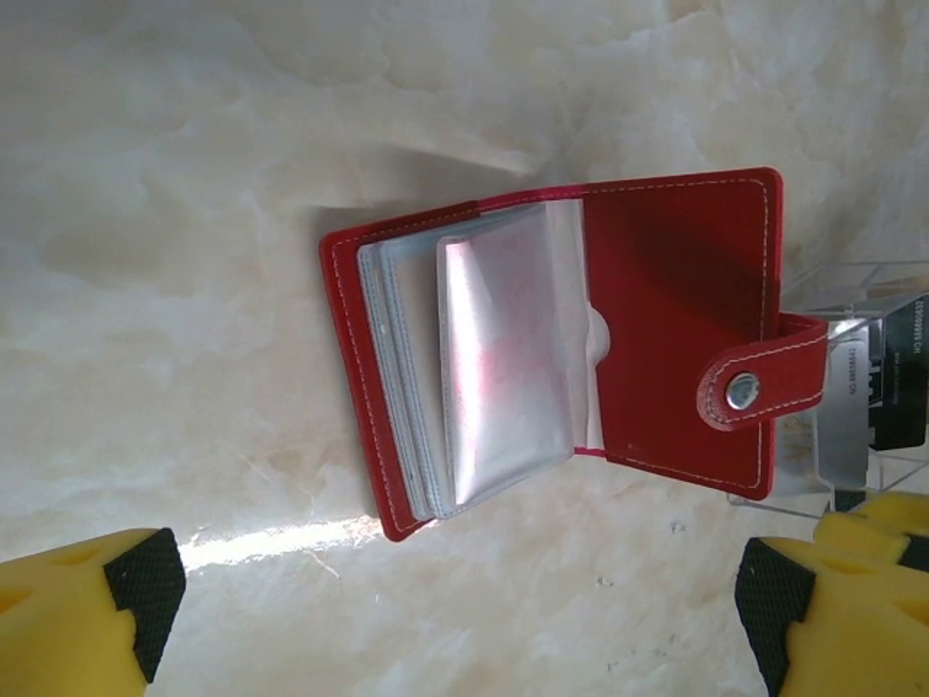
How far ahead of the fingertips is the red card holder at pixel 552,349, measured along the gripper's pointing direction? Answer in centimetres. 11.0
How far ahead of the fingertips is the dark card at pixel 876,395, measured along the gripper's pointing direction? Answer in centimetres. 17.5
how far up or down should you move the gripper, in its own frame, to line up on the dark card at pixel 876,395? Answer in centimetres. down by 7.0
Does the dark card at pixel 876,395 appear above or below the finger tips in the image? above
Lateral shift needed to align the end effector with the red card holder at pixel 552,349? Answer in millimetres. right by 32
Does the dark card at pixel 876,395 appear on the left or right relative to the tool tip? right
